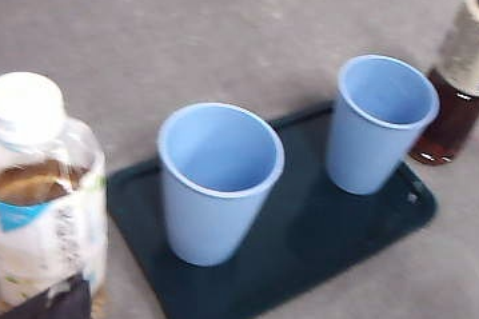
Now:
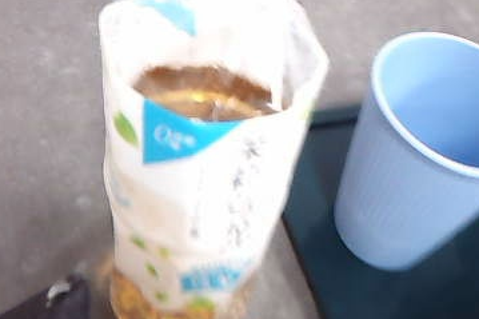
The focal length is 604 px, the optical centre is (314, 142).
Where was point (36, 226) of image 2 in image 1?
out of view
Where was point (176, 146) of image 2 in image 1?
[18, 221]
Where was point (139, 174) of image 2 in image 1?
[1, 239]
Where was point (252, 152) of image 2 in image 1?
[65, 216]
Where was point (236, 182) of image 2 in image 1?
[60, 233]
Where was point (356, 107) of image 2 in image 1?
hidden
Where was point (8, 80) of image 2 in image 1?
out of view
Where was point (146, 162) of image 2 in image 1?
[3, 231]
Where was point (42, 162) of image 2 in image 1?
out of view
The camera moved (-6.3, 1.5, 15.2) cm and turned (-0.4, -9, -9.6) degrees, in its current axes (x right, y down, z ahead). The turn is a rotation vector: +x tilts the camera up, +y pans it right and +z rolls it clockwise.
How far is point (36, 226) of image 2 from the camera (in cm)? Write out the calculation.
Same point in image 1: out of view, so can't triangulate
Depth ≈ 30.5 cm
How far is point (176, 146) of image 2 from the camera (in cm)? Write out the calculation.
Same point in image 1: (18, 221)
Lens distortion: small
Without the rotation = (18, 221) rotated by (0.4, 9, 9.6) degrees = (120, 172)
Shift in x = 120 - 176 = -56 px
Pixels from centre = 120 - 314 = -194 px
Depth = (focal length · move right - pixels from centre · move ahead) / shift = (604 · (-6.3) - (-194) · 15.2) / (-56) = (-3805.2 - (-2948.8)) / (-56) = -856.4 / (-56) = 15.3 cm
